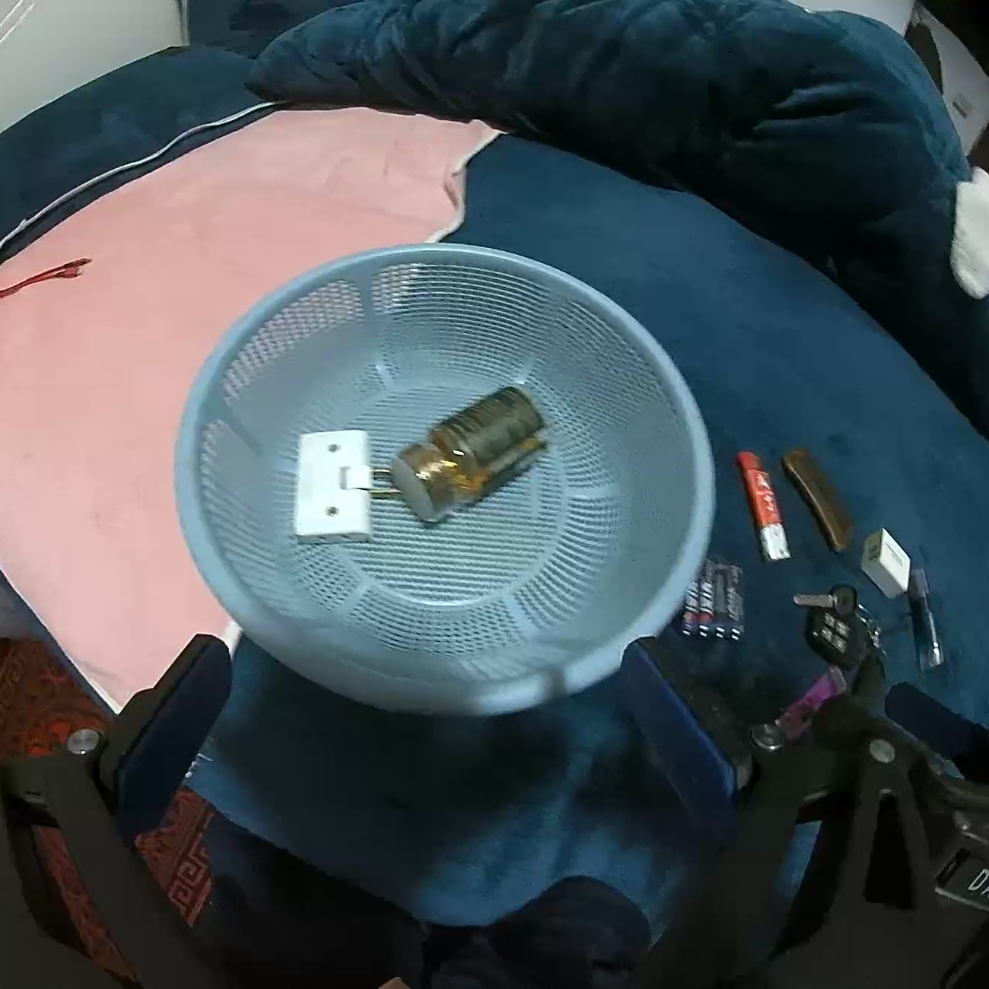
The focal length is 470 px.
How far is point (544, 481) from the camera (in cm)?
27.5
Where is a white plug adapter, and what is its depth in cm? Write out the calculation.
Position in the image: (332, 488)
Edge pixels: (295, 483), (372, 483)
Apparent size = 372 − 295 = 77 px
Real size ≈ 4.2 cm
Distance = focal length × real size ÷ apparent size = 470 × 4.2 ÷ 77 = 25.6 cm
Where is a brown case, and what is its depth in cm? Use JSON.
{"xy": [818, 499], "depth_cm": 27.8}
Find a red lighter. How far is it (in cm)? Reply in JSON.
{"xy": [764, 507], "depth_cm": 26.4}
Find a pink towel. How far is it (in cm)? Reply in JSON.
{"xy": [129, 305], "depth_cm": 31.3}
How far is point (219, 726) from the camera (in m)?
0.211
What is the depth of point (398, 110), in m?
0.503
